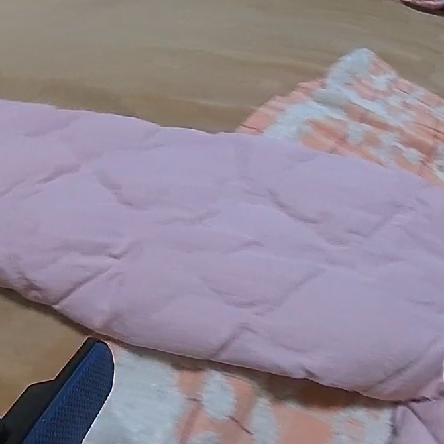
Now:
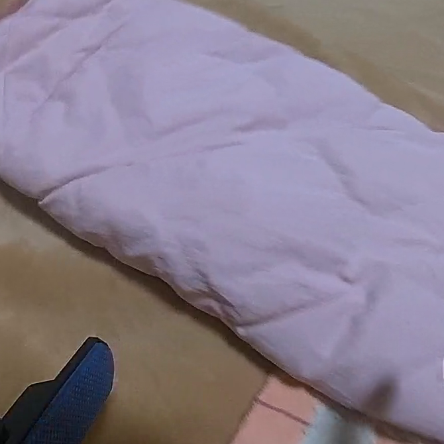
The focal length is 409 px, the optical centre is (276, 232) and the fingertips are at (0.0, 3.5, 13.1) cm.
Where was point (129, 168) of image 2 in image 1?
out of view
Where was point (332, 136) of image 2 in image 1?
[109, 166]
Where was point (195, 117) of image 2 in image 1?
[15, 181]
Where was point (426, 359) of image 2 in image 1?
[173, 296]
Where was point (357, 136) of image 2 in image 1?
[130, 159]
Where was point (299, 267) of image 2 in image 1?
[77, 255]
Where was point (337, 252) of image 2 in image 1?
[104, 240]
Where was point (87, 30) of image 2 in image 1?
out of view
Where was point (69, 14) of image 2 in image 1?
out of view
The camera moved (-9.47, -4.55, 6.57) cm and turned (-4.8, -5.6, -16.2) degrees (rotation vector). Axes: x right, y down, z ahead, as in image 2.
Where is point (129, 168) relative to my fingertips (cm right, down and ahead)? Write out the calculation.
In image 1: out of view, so can't triangulate
Depth by eye: about 15.1 cm
Right of the camera: about -5.7 cm
Down from the camera: about -2.5 cm
Offset = (right, down, depth) - fingertips = (-5.7, -2.5, 15.1) - (0.0, 3.5, 13.1) = (-5.7, -6.0, 2.0) cm
Is that point where the fingertips would close? no
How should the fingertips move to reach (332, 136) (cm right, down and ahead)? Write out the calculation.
In image 1: (109, 166)
Lens distortion: too large to triangulate
Depth by eye: about 19.3 cm
Right of the camera = (x - centre x) * depth / focal length = (332 - 276) * 19.3 / 409 = 2.6 cm
Down from the camera = (y - centre y) * depth / focal length = (136 - 232) * 19.3 / 409 = -4.5 cm
Offset = (right, down, depth) - fingertips = (2.6, -4.5, 19.3) - (0.0, 3.5, 13.1) = (2.6, -8.0, 6.2) cm
Is that point where the fingertips would close? no
